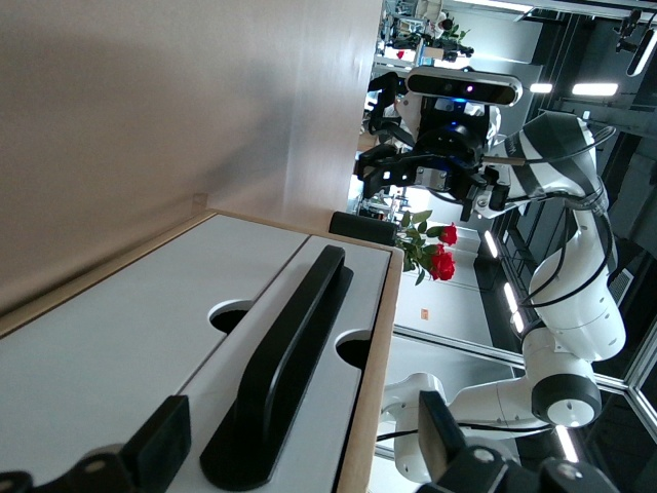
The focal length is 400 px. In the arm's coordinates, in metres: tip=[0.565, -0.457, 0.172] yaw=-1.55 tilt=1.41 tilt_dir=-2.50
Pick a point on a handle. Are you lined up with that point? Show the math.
Handle: pixel (240, 454)
Going straight down, the gripper lands at: (273, 392)
Gap right in the picture ≈ -0.026 m
Gap up in the picture ≈ -0.005 m
Picture right, in the arm's axes = (cos(yaw), sin(yaw)) = (cos(-1.55), sin(-1.55)) = (0.021, -1.000)
Picture up, in the arm's axes = (-sin(yaw), cos(yaw)) = (1.000, 0.021)
Move = gap right × picture right + gap up × picture up = -0.026 × (0.021, -1.000) + (-0.005) × (1.000, 0.021) = (-0.006, 0.026) m
Goal = tip + move = (0.565, -0.457) + (-0.006, 0.026) = (0.559, -0.431) m
Distance to move = √((-0.006)² + 0.026²) = 0.027 m
Lined up (within 0.02 m)? 0.027 ≥ 0.02, so no
